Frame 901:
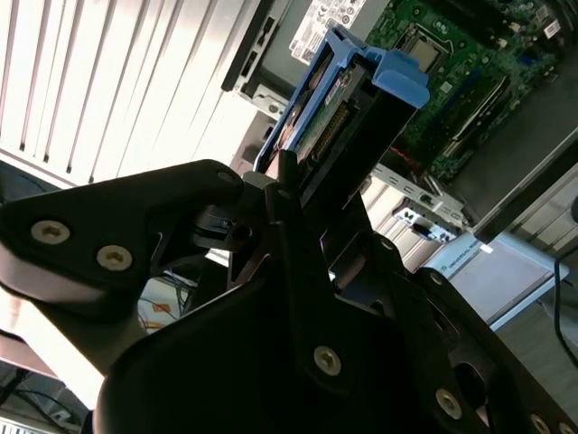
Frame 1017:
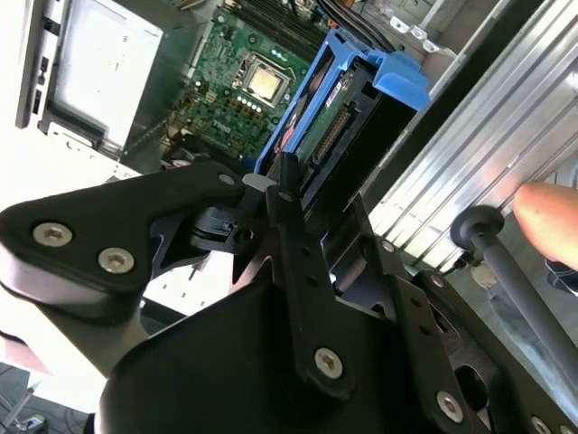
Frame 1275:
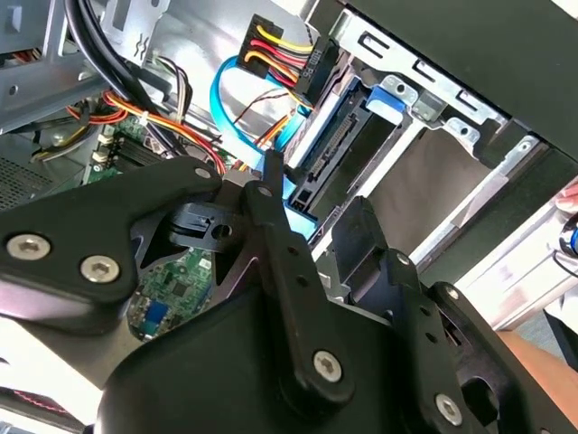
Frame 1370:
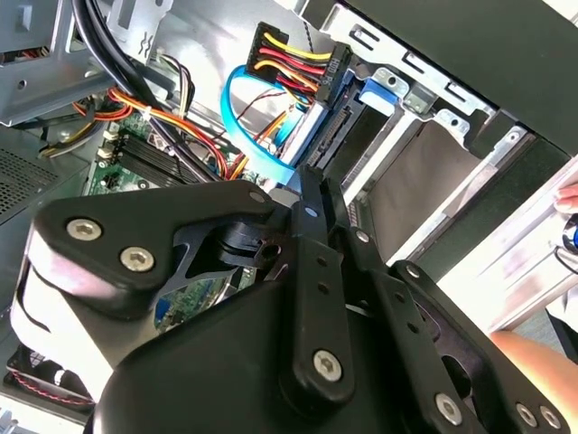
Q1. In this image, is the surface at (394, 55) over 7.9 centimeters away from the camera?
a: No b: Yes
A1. b

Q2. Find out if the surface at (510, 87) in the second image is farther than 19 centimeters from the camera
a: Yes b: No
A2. a

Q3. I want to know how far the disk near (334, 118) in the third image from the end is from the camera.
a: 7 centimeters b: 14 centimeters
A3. b

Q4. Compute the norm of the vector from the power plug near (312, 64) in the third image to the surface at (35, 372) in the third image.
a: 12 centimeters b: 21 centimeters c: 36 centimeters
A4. a

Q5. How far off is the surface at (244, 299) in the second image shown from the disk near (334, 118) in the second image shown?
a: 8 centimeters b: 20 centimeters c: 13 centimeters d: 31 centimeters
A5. a

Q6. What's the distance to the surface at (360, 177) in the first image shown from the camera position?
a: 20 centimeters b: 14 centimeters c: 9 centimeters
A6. b

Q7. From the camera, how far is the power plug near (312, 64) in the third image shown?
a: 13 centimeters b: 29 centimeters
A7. a

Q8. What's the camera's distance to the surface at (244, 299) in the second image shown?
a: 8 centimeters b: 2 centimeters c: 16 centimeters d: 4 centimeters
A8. a

